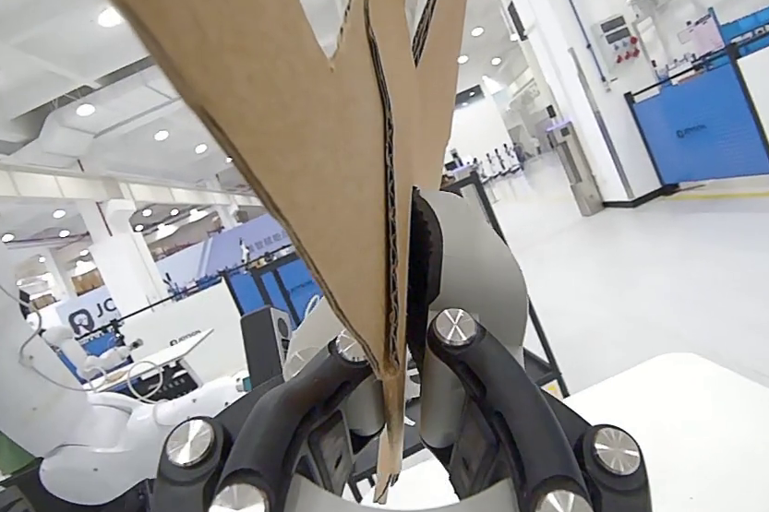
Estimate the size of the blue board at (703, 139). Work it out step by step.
Actual size ~ 83.1 cm
Edges: (681, 82), (719, 178)
Apparent size = sqrt((719 - 681)**2 + (178 - 82)**2) = 103 px
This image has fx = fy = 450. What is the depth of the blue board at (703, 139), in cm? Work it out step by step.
Depth = focal length * actual size / apparent size = 450 * 83.1 / 103 = 363.1 cm
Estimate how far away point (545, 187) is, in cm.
507.9
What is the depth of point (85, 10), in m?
3.690
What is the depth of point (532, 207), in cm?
496.2
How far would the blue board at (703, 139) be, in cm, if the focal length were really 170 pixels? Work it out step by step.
Depth = focal length * actual size / apparent size = 170 * 83.1 / 103 = 137.2 cm
